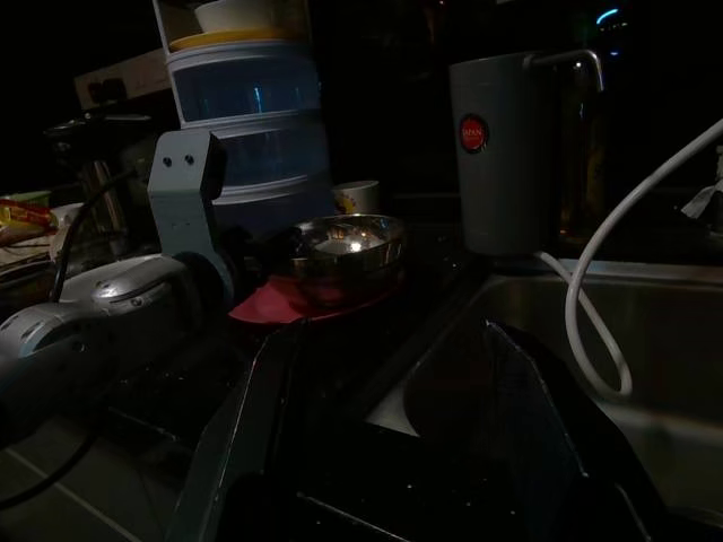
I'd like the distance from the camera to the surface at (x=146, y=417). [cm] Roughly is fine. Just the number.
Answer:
35
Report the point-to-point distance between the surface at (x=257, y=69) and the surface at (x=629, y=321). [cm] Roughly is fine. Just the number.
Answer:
64
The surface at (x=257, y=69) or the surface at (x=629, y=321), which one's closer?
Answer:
surface at (x=629, y=321)
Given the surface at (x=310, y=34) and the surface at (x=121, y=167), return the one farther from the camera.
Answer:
surface at (x=121, y=167)
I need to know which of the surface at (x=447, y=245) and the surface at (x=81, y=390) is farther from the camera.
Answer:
surface at (x=447, y=245)
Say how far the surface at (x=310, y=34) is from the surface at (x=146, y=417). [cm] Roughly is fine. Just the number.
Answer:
63
